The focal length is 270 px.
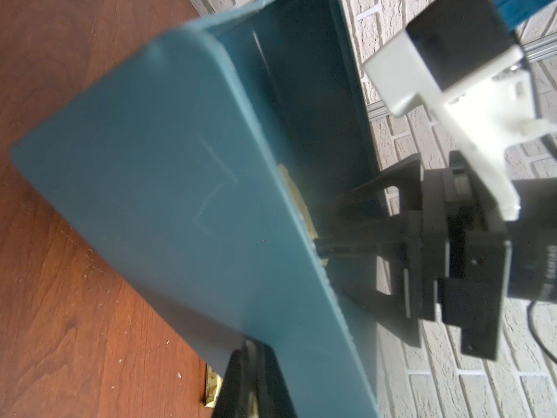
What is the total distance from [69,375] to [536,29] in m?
0.989

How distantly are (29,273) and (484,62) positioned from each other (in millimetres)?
277

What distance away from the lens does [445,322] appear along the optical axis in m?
0.140

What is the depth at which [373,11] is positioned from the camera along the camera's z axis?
0.564 meters

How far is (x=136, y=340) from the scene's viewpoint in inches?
9.33

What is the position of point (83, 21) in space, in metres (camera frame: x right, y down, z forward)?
(-0.200, -0.180, 0.252)

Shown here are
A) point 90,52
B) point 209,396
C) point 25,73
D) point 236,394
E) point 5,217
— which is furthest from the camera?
point 209,396

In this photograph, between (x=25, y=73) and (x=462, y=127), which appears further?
(x=25, y=73)

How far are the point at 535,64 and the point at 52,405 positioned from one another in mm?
1020

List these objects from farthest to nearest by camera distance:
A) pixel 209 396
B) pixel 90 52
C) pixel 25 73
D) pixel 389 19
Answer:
pixel 389 19 → pixel 209 396 → pixel 90 52 → pixel 25 73

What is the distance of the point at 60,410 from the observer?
0.567ft

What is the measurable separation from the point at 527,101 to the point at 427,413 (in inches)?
25.78

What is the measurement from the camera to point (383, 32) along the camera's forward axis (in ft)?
1.986

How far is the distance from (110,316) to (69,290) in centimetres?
4.1

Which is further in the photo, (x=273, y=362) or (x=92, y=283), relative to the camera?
(x=92, y=283)

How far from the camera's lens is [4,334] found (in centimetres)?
15.3

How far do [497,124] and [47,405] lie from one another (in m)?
0.300

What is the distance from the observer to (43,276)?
0.583 ft

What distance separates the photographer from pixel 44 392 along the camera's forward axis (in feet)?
0.546

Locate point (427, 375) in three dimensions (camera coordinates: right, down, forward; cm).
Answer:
(31.0, 32.6, 59.4)

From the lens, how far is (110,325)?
8.52 inches

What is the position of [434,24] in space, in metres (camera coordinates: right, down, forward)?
(0.062, -0.069, 0.111)

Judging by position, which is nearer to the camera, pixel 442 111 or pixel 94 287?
pixel 442 111
